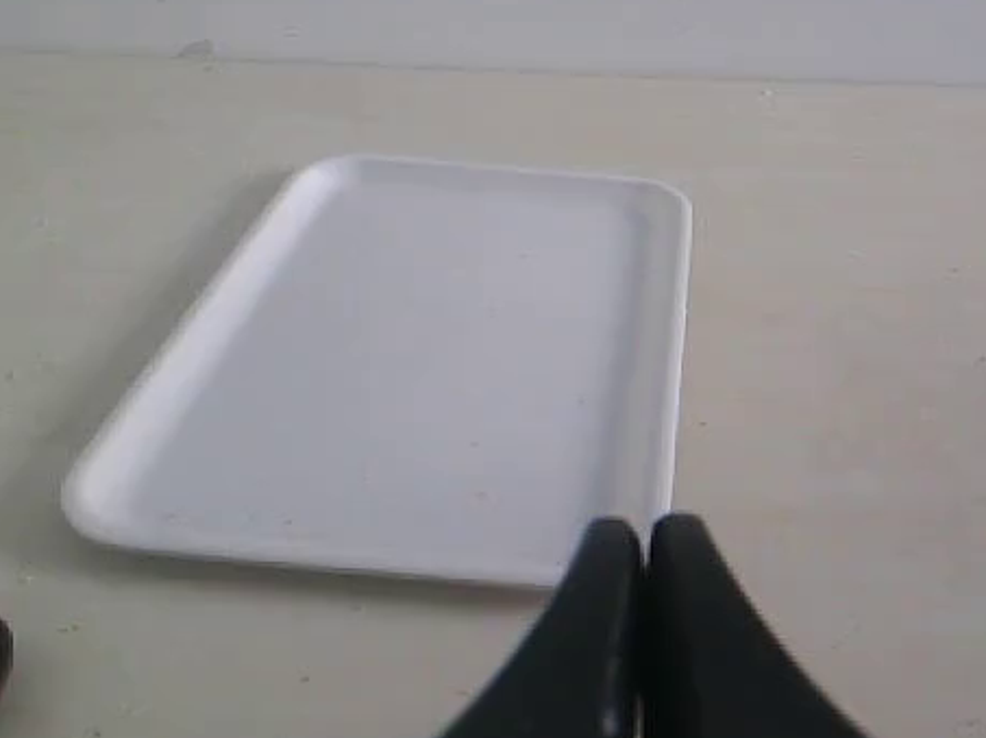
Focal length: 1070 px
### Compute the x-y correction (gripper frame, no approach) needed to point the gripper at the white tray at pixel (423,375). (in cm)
Left: 8.5 centimeters, then down: 9.8 centimeters.

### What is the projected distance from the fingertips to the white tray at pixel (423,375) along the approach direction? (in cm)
28.0 centimeters.

